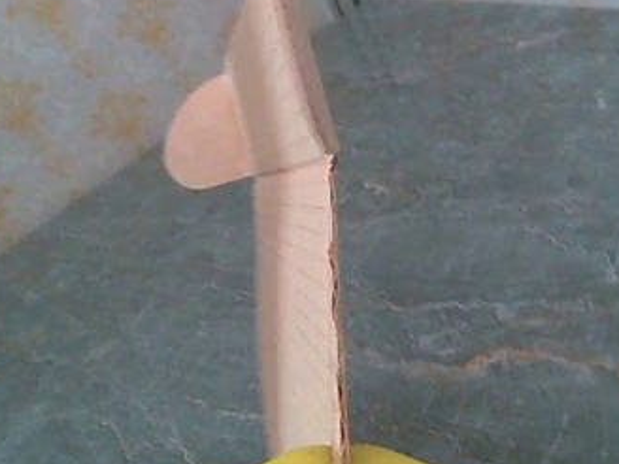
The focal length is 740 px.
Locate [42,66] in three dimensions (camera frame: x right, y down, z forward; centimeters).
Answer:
(-23.0, -14.3, 64.2)

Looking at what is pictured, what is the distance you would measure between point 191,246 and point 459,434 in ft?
0.860

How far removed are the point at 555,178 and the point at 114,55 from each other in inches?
17.37

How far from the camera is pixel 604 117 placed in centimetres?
39.8

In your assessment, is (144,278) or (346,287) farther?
(144,278)

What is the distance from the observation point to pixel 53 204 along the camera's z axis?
682 millimetres

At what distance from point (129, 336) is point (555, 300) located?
252mm

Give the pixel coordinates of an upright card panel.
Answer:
(297,268)

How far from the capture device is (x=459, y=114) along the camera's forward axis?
475 millimetres

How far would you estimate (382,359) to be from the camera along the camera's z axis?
1.094 ft

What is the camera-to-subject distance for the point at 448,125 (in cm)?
47.0

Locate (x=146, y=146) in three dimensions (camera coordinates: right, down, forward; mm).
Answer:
(-155, -82, 708)

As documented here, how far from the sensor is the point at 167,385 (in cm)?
38.9

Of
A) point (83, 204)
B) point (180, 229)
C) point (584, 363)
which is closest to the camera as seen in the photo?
point (584, 363)

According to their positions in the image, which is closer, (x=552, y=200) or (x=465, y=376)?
(x=465, y=376)

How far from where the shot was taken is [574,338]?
0.959 ft

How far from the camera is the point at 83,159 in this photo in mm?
684

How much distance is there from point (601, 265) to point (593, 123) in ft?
0.384
